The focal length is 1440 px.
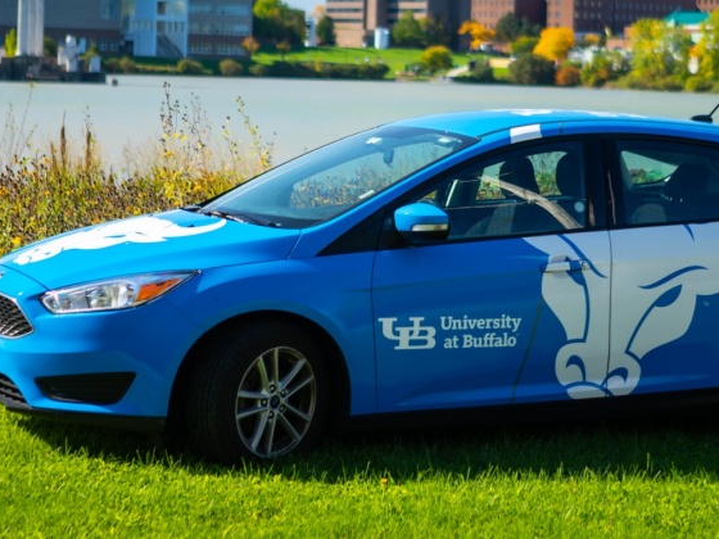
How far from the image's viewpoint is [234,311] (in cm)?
563

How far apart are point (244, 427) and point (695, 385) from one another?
80.5 inches

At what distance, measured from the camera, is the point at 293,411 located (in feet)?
19.2

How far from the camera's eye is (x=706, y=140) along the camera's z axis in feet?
21.6

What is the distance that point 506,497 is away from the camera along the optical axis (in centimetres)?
553

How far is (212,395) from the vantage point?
18.5 ft

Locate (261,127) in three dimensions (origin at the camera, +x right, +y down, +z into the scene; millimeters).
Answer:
(-2358, -3406, 34626)

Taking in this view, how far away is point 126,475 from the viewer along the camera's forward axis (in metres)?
5.67

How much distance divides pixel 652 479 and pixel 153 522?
6.85 ft

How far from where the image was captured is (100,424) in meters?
5.67

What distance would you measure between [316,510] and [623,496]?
1.24 m

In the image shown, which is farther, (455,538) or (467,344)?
(467,344)

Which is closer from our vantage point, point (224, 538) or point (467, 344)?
point (224, 538)

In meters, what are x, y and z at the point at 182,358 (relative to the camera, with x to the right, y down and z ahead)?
(-0.69, 0.35, 5.62)

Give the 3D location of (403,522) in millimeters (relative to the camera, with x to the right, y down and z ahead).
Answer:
(159, 909, 5162)

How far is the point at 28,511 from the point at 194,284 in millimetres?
1067

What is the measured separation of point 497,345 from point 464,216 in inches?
22.2

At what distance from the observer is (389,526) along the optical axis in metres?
5.11

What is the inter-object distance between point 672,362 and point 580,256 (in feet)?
2.19

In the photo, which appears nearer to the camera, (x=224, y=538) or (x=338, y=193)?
(x=224, y=538)

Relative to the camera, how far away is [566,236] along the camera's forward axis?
20.2 feet
